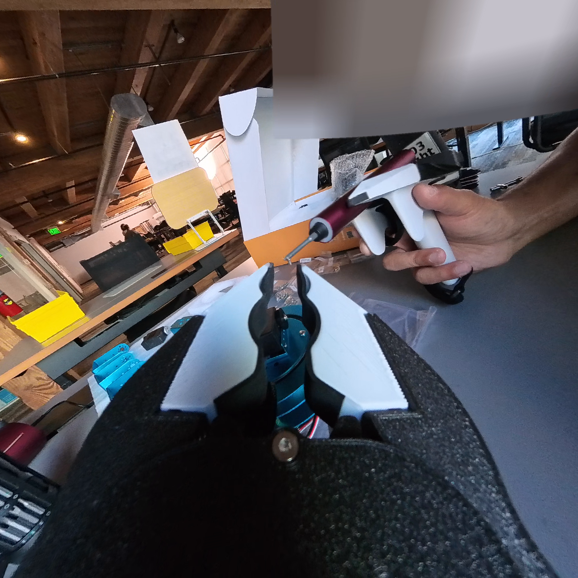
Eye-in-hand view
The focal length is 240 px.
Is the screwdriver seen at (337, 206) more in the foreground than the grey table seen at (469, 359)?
yes

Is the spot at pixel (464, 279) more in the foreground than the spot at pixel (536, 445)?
no

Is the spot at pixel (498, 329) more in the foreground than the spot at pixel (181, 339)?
no

